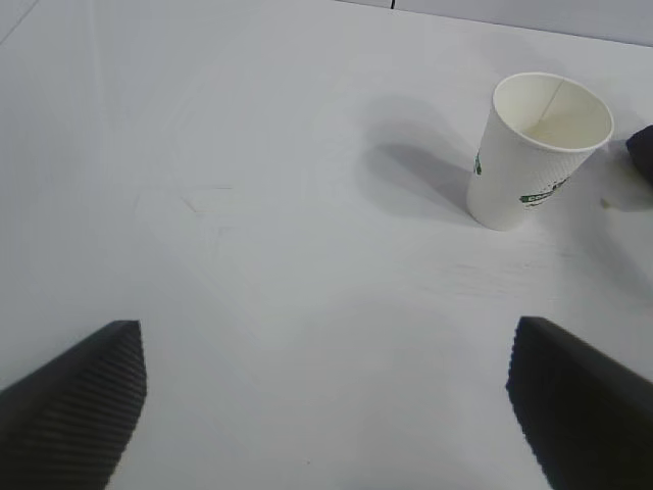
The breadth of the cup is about 0.086 meters.
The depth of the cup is 0.382 meters.
